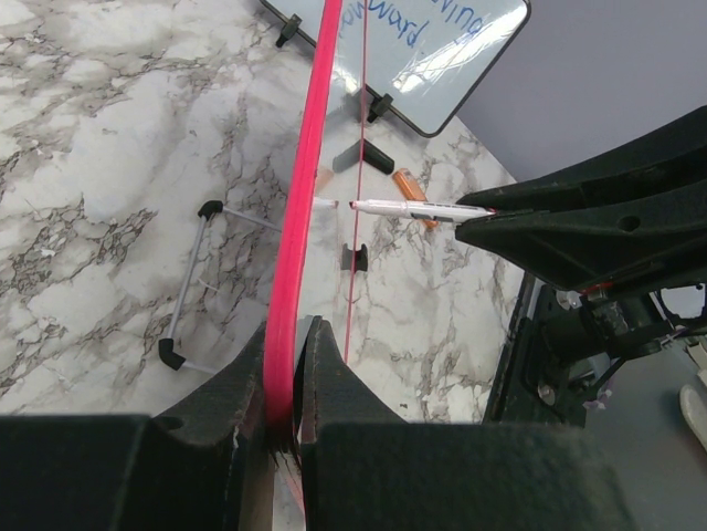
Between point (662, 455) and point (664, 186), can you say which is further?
point (662, 455)

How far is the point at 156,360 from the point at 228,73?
332 mm

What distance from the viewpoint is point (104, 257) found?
343 mm

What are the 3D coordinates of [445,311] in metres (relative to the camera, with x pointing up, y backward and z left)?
(-0.053, -0.562, -0.105)

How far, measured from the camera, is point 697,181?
24.2 cm

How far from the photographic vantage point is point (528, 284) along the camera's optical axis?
697mm

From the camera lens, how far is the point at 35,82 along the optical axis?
369 millimetres

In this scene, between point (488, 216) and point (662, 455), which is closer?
point (488, 216)

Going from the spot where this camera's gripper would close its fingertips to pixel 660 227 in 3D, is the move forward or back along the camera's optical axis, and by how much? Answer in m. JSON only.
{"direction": "forward", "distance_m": 0.080}

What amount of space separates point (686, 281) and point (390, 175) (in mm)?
399

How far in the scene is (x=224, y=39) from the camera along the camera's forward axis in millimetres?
537

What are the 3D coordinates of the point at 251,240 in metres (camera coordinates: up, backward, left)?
(0.023, -0.432, 0.094)

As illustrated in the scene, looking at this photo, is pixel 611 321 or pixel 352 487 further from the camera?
pixel 611 321

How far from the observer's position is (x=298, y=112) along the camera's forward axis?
55.9cm

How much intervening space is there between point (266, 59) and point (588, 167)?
0.433m

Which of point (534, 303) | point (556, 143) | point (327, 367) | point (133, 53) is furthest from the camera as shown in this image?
point (556, 143)

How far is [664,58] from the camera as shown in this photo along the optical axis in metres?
0.691

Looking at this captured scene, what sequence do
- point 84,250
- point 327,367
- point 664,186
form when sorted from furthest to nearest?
point 84,250, point 664,186, point 327,367

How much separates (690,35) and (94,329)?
0.796 metres

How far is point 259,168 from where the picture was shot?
18.89 inches

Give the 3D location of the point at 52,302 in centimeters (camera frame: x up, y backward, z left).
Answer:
(-2.5, -30.7, 20.4)

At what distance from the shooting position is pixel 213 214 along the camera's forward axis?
41.6 cm

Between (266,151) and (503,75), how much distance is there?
47.2cm

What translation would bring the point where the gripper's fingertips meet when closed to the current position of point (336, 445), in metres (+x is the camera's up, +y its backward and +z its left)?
(0.008, 0.114, -0.018)

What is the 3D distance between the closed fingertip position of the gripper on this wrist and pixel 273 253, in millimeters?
300

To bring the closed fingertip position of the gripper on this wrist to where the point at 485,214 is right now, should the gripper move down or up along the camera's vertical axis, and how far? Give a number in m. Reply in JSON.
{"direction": "up", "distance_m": 0.048}

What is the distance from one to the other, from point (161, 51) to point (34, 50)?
0.397ft
